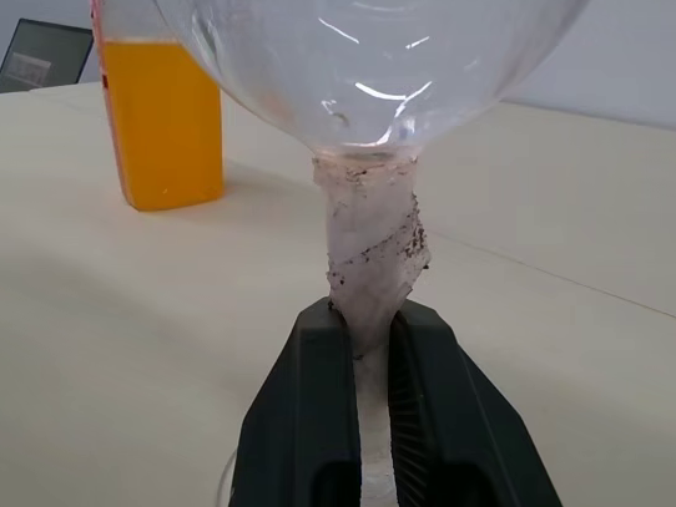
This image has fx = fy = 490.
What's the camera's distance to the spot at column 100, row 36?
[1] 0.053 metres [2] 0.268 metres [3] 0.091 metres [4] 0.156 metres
2

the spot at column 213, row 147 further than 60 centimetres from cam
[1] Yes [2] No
2

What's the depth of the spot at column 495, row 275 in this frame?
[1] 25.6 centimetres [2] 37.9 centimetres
1

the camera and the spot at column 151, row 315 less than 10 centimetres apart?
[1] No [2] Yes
1

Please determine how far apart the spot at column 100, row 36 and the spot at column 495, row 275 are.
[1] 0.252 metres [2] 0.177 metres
1

